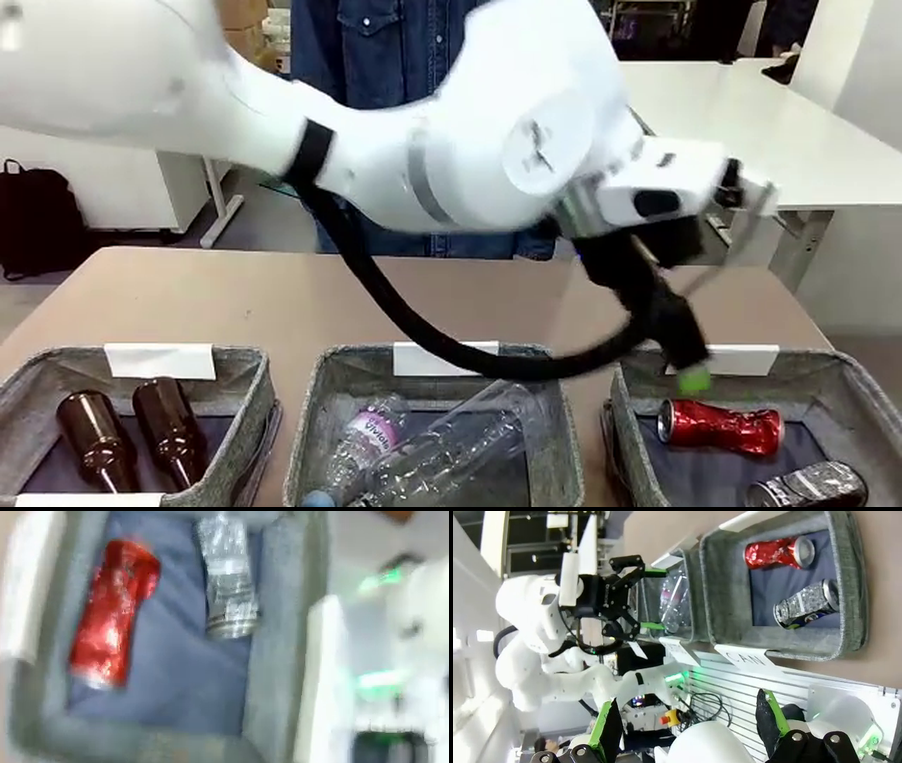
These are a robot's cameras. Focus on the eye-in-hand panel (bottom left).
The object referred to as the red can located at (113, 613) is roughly 129 millimetres long.
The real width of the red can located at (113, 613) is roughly 42 millimetres.
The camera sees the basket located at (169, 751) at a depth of 316 millimetres.
